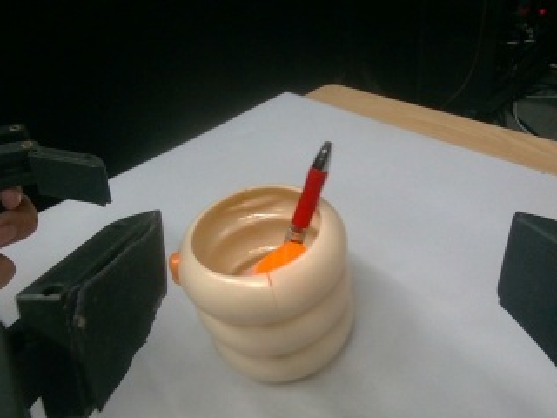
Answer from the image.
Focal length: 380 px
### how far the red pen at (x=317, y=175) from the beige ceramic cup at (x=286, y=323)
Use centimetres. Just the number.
8.4

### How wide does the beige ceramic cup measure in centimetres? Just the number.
9.8

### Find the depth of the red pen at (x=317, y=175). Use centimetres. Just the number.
21.5

